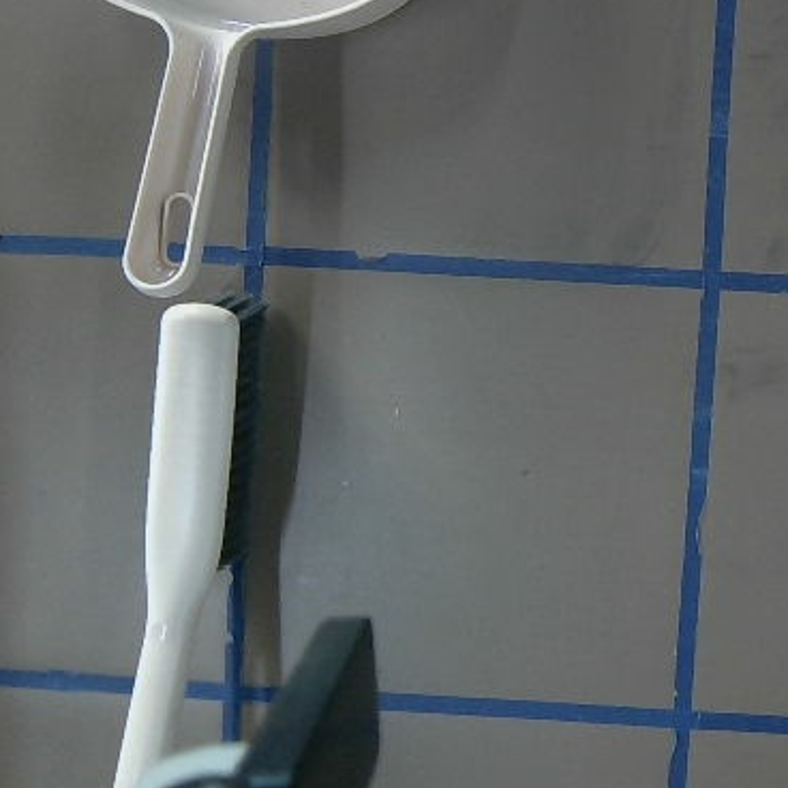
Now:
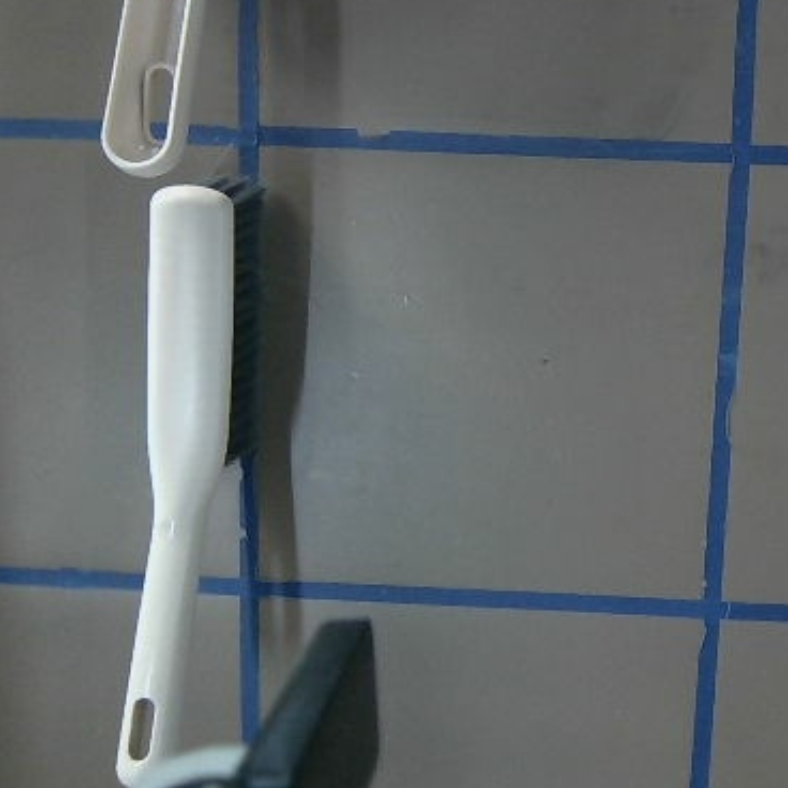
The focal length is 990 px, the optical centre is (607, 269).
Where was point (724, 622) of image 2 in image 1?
[695, 732]
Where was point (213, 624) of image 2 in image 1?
[196, 729]
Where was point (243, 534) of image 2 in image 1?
[229, 638]
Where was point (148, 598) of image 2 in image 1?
[138, 699]
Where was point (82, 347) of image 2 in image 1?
[85, 453]
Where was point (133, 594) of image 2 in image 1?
[120, 696]
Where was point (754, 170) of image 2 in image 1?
[724, 295]
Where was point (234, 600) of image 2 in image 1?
[217, 705]
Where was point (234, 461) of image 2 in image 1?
[225, 566]
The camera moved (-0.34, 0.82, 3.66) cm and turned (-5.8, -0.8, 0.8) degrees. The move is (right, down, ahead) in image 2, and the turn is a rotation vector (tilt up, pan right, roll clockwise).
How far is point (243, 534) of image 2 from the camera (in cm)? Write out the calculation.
Same point in image 1: (229, 638)
Lens distortion: small
With the camera's turn undone = (229, 638) rotated by (5.8, 0.8, -0.8) degrees = (261, 531)
Shift in x = 261 - 243 = 18 px
Pixels from centre = 261 - 607 = -346 px
Depth = (focal length * move right - pixels from centre * move ahead) / shift = (990 * (-0.34) - (-346) * 3.66) / 18 = (-336.6 - (-1266.36)) / 18 = 929.76 / 18 = 51.7 cm
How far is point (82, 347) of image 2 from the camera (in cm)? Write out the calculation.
Same point in image 1: (85, 453)
Lens distortion: small
With the camera's turn undone = (85, 453) rotated by (5.8, 0.8, -0.8) degrees = (111, 357)
Shift in x = 111 - 82 = 29 px
Pixels from centre = 111 - 607 = -496 px
Depth = (focal length * move right - pixels from centre * move ahead) / shift = (990 * (-0.34) - (-496) * 3.66) / 29 = (-336.6 - (-1815.36)) / 29 = 1478.76 / 29 = 51.0 cm
